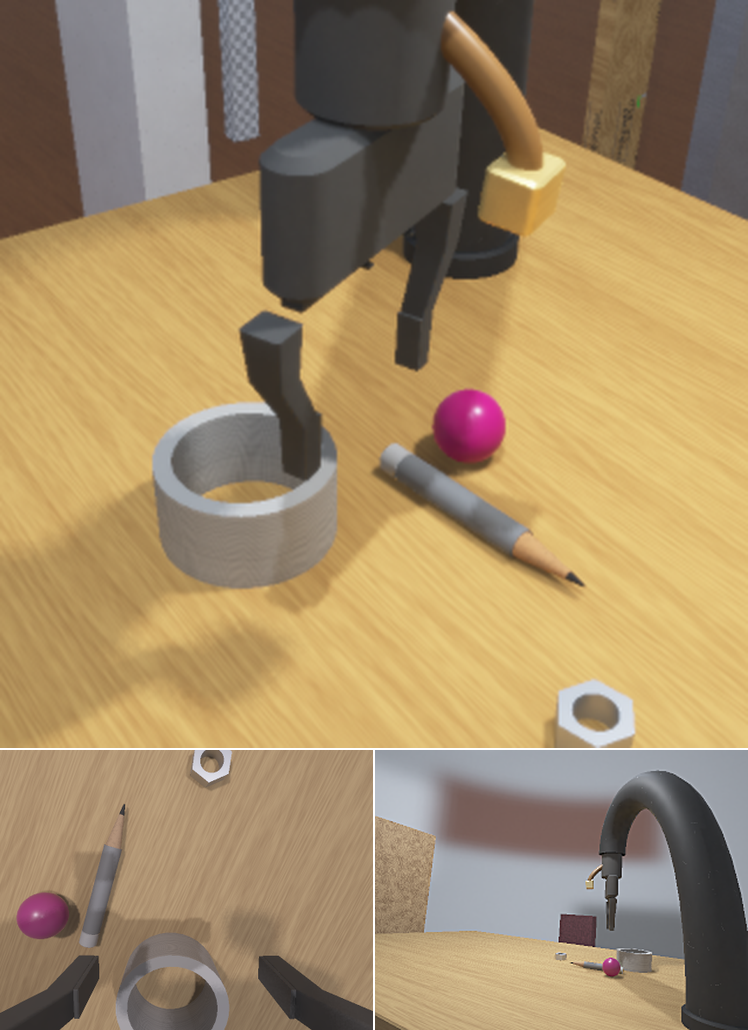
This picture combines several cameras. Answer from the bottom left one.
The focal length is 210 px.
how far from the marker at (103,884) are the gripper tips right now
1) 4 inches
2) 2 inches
1)
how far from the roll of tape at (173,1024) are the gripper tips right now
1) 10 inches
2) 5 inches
2)
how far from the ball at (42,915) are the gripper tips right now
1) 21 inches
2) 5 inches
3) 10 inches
2)
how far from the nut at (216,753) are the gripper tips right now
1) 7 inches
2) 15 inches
1)
